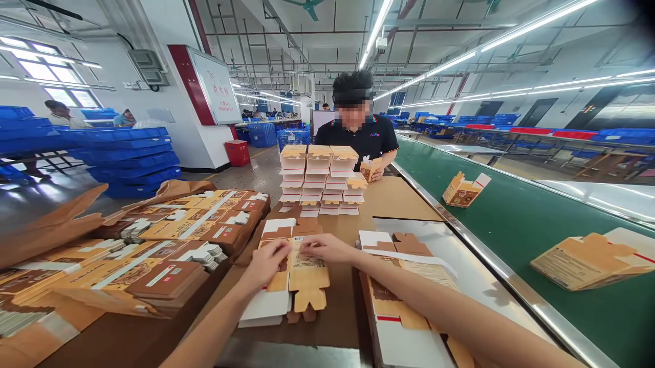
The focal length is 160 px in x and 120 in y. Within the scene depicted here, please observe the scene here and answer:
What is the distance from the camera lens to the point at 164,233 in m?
0.428

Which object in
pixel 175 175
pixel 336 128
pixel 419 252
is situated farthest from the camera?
pixel 175 175

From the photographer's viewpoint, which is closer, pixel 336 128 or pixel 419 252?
pixel 419 252

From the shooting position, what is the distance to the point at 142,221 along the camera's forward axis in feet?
1.534

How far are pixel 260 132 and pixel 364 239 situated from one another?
14.105ft

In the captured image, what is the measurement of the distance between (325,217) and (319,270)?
0.256 m

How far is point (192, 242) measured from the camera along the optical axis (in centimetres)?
39.7

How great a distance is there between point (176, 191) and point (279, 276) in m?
0.579

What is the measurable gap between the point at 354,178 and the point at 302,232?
0.313 m

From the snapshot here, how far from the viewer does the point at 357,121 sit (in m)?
0.818

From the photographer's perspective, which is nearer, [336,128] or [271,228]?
[271,228]

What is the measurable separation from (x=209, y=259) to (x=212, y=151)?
252.6cm

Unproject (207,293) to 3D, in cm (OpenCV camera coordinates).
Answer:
(-25.2, 31.0, 34.1)

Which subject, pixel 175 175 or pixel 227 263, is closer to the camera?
pixel 227 263

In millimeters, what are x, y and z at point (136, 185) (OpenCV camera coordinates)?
(-2234, 7, 1880)

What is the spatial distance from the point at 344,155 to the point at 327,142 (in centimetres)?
58.6

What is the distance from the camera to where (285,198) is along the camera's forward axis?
56.0 centimetres

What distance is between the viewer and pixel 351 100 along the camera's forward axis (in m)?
0.774

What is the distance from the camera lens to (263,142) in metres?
3.878

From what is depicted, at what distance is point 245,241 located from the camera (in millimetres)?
436

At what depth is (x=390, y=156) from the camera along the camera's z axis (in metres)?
0.973

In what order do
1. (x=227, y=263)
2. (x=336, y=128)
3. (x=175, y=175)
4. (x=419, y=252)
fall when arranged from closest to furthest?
1. (x=419, y=252)
2. (x=227, y=263)
3. (x=336, y=128)
4. (x=175, y=175)

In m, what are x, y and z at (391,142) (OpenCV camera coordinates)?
(0.424, -0.353, 0.998)
